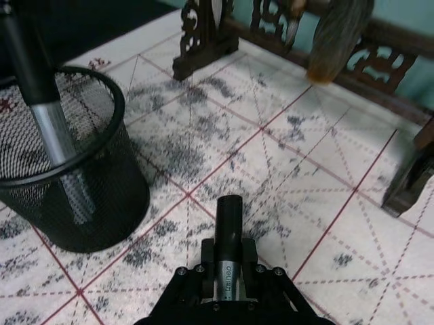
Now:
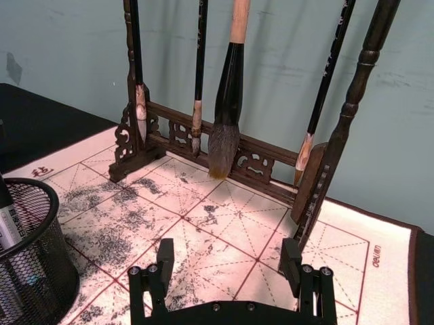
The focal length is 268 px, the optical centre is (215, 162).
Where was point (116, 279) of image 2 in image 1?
[189, 194]
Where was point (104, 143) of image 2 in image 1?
[164, 32]
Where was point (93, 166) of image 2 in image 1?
[153, 59]
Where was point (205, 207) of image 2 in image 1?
[289, 118]
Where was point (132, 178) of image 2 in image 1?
[199, 76]
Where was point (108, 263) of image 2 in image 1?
[178, 174]
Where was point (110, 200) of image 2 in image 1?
[175, 101]
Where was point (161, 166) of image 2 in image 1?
[232, 64]
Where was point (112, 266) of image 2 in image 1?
[183, 179]
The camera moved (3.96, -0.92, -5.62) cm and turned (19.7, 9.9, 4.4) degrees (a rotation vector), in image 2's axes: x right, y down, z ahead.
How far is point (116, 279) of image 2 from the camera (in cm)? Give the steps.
In image 1: (189, 194)
Lens distortion: small
Without the rotation = (189, 194) rotated by (-19.7, -9.9, -4.4) degrees = (142, 303)
Disparity in x = 142 - 116 = 26 px
Pixels from centre = 142 - 215 = -73 px
Depth = (focal length * move right - pixels from centre * move ahead) / disparity = (268 * 3.96 - (-73) * (-5.62)) / 26 = (1061.28 - 410.26) / 26 = 651.02 / 26 = 25.0 cm
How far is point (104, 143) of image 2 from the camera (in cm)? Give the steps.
In image 1: (164, 32)
Lens distortion: small
Without the rotation = (164, 32) rotated by (-19.7, -9.9, -4.4) degrees = (115, 135)
Disparity in x = 115 - 104 = 11 px
Pixels from centre = 115 - 215 = -100 px
Depth = (focal length * move right - pixels from centre * move ahead) / disparity = (268 * 3.96 - (-100) * (-5.62)) / 11 = (1061.28 - 562) / 11 = 499.28 / 11 = 45.4 cm
